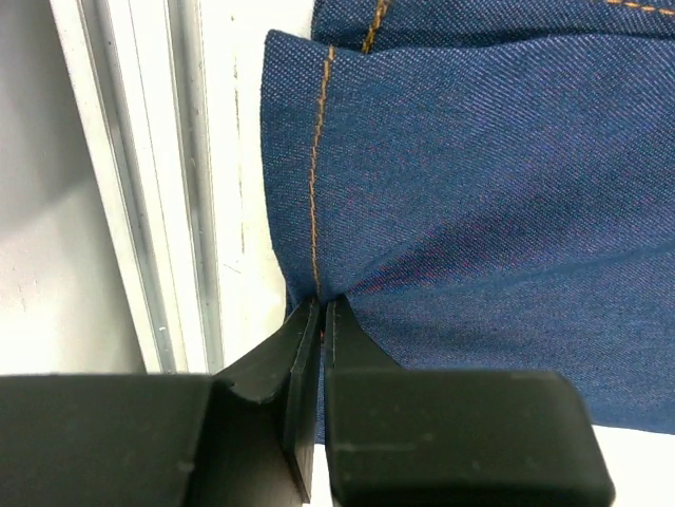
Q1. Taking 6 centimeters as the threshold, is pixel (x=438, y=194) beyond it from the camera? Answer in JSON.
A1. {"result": true}

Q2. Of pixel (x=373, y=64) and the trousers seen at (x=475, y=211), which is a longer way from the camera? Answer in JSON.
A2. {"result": "trousers seen at (x=475, y=211)"}

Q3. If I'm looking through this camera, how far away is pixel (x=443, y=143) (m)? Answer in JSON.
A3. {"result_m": 0.115}

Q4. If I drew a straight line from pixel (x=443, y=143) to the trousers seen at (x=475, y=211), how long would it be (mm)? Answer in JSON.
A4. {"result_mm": 27}

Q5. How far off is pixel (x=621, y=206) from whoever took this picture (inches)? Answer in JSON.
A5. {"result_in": 4.9}

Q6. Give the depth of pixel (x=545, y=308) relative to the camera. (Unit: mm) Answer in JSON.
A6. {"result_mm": 160}

